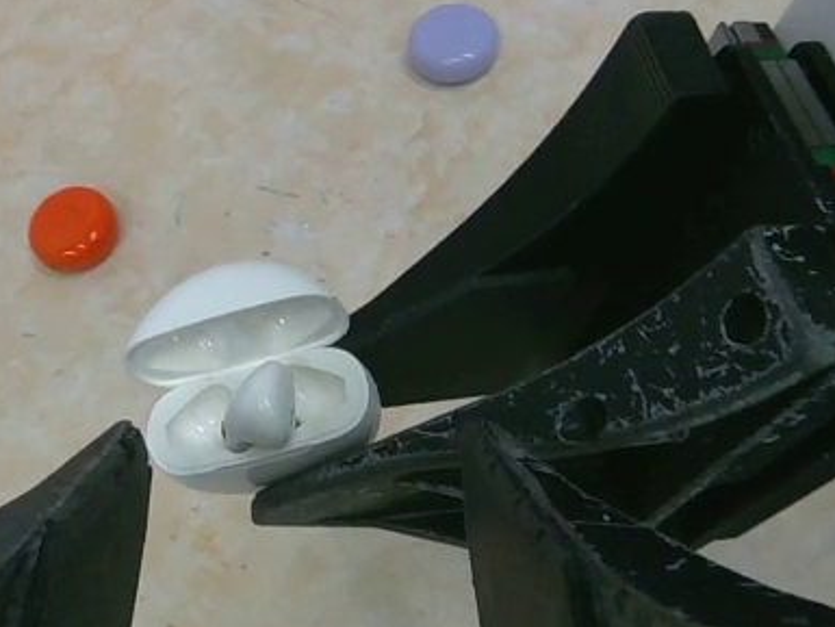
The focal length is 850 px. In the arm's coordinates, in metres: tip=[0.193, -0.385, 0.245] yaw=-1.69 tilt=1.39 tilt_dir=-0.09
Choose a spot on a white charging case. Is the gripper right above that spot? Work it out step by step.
White charging case: pixel (235, 317)
Spot straight below the gripper: (331, 494)
Gap right in the picture ≈ -0.014 m
Gap up in the picture ≈ 0.028 m
Picture right, in the arm's axes = (cos(yaw), sin(yaw)) = (cos(-1.69), sin(-1.69)) = (-0.119, -0.993)
Picture up, in the arm's axes = (-sin(yaw), cos(yaw)) = (0.993, -0.119)
Move = gap right × picture right + gap up × picture up = -0.014 × (-0.119, -0.993) + 0.028 × (0.993, -0.119) = (0.029, 0.011) m
Goal = tip + move = (0.193, -0.385) + (0.029, 0.011) = (0.222, -0.374) m
Distance to move = √(0.029² + 0.011²) = 0.031 m
Lined up (within 0.02 m)? 0.031 ≥ 0.02, so no
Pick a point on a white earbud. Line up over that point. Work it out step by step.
White earbud: pixel (259, 419)
Spot straight below the gripper: (331, 494)
Gap right in the picture ≈ -0.011 m
Gap up in the picture ≈ 0.010 m
Picture right, in the arm's axes = (cos(yaw), sin(yaw)) = (cos(-1.69), sin(-1.69)) = (-0.119, -0.993)
Picture up, in the arm's axes = (-sin(yaw), cos(yaw)) = (0.993, -0.119)
Move = gap right × picture right + gap up × picture up = -0.011 × (-0.119, -0.993) + 0.010 × (0.993, -0.119) = (0.011, 0.010) m
Goal = tip + move = (0.193, -0.385) + (0.011, 0.010) = (0.204, -0.375) m
Distance to move = √(0.011² + 0.010²) = 0.015 m
Lined up already (within 0.02 m)? 0.015 < 0.02, so yes
